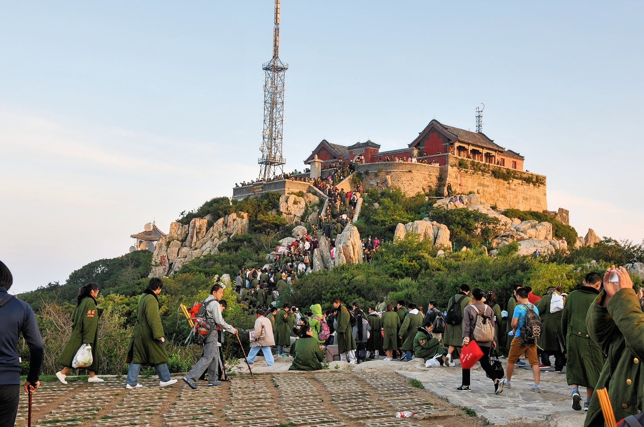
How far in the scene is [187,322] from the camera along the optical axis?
741 inches

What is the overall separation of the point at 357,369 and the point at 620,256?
63.3ft

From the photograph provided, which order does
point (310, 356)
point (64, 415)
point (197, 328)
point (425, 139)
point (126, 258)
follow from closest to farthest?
point (64, 415), point (197, 328), point (310, 356), point (425, 139), point (126, 258)

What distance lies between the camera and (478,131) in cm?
5722

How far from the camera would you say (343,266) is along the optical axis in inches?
1298

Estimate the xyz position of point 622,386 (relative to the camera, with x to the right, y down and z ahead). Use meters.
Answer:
(1.92, 1.11, 4.18)

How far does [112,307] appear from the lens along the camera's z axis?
60.7 feet

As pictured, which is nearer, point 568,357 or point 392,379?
point 568,357

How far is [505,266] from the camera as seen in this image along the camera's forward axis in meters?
23.7

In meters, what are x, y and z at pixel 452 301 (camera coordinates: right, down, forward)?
(2.49, 1.69, 12.46)

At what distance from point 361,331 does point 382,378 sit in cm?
435

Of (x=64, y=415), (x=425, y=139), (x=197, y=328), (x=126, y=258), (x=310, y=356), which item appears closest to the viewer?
(x=64, y=415)

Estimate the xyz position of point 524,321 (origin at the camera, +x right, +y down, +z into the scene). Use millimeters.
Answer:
(3003, 1603, 9672)

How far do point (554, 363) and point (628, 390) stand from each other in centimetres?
961

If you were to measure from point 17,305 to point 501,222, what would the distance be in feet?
126

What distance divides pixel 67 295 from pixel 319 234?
1084 inches

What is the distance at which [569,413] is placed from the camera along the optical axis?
7961mm

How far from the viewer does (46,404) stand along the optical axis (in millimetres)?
8469

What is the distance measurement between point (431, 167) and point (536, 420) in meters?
38.6

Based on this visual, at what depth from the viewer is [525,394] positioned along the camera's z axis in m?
9.63

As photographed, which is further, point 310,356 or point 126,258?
point 126,258

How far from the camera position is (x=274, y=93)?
192 feet
